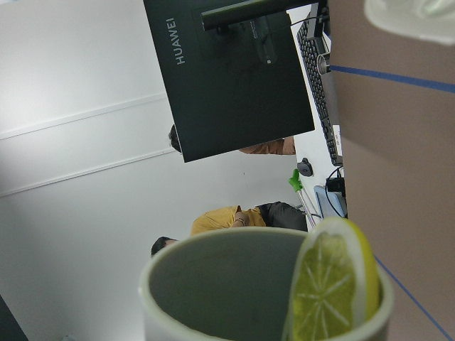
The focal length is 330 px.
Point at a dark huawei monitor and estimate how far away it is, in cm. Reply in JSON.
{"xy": [234, 83], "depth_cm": 74.9}
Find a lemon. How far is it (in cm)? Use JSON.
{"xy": [334, 298], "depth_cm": 12.4}
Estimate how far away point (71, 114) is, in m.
2.459
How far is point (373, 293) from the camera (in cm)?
11.4
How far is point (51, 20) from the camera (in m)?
2.250
